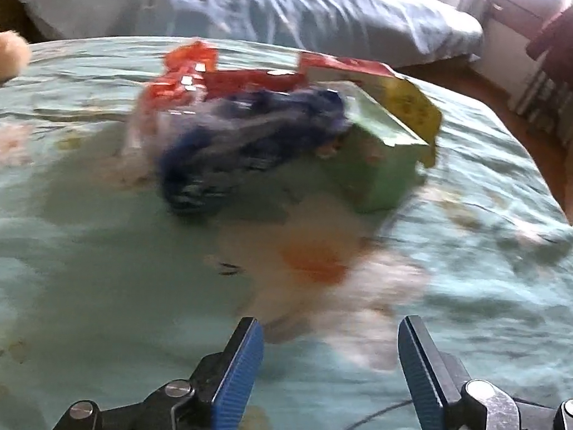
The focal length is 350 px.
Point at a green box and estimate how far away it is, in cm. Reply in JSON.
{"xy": [373, 166], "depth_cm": 18.7}
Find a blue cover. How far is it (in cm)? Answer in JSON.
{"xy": [330, 10], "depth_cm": 58.4}
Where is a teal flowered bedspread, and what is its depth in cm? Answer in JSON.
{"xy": [52, 284], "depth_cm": 12.2}
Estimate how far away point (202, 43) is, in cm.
21.0
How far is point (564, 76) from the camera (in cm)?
160.0
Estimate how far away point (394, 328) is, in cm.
15.8
